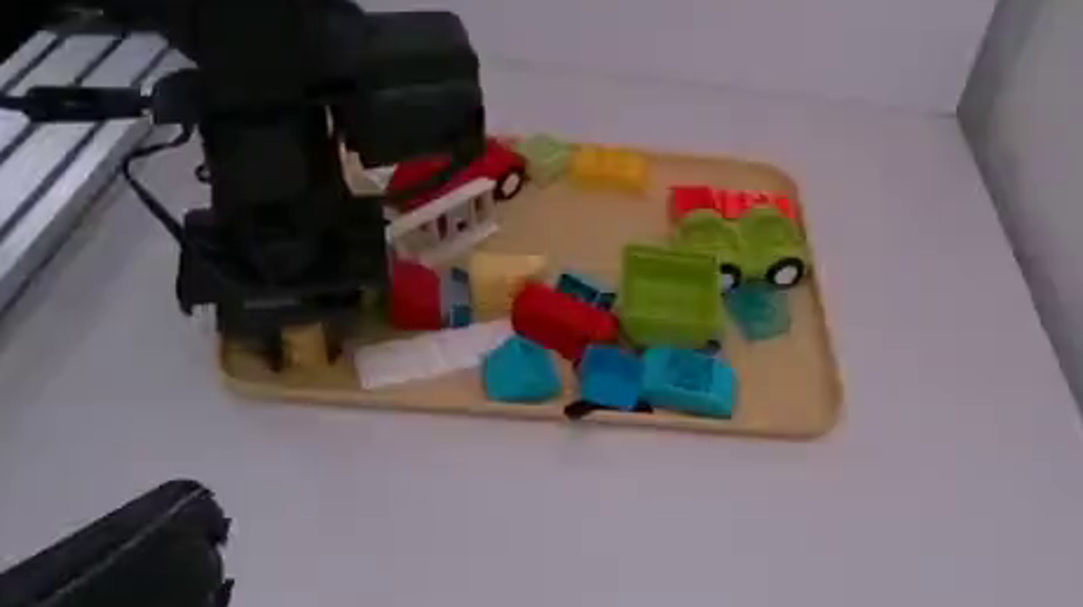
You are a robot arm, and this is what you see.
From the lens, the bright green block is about 24in away.
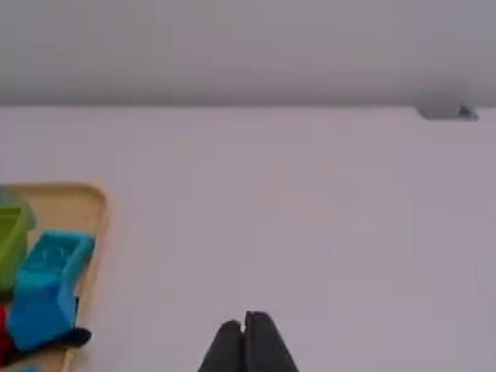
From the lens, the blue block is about 12in away.
